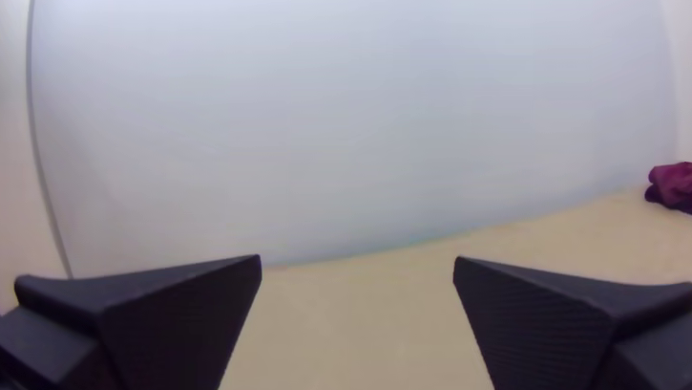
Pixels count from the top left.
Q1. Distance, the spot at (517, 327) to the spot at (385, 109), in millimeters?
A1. 530 millimeters.

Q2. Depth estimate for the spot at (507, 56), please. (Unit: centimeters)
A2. 54.4 centimeters.

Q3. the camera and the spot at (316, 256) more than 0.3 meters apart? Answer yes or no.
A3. Yes.

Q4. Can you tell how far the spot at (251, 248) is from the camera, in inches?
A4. 23.6 inches.

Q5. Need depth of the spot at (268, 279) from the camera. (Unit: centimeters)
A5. 54.9 centimeters.

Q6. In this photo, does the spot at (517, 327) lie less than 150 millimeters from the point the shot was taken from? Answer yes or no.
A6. Yes.

